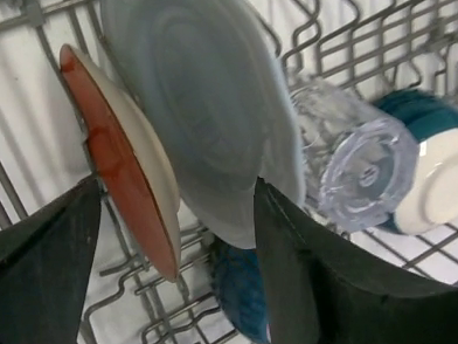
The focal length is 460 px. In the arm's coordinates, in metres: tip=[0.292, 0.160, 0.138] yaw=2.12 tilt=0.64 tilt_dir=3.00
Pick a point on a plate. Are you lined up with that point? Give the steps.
Plate: at (124, 145)
Where the gripper would land if it went straight down: (137, 147)
Error right in the image ~ -0.003 m
Error up in the image ~ -0.002 m
Image right, in the arm's axes = (cos(yaw), sin(yaw)) = (cos(2.12), sin(2.12)) = (-0.522, 0.853)
Image up, in the arm's axes = (-sin(yaw), cos(yaw)) = (-0.853, -0.522)
Move = error right * image right + error up * image up = -0.003 * (-0.522, 0.853) + (-0.002) * (-0.853, -0.522) = (0.003, -0.002) m
Target = tip + move = (0.292, 0.160) + (0.003, -0.002) = (0.295, 0.158) m
Length of the move = sqrt(0.003**2 + (-0.002)**2) = 0.004 m
Lined up (within 0.02 m)? 0.004 < 0.02, so yes
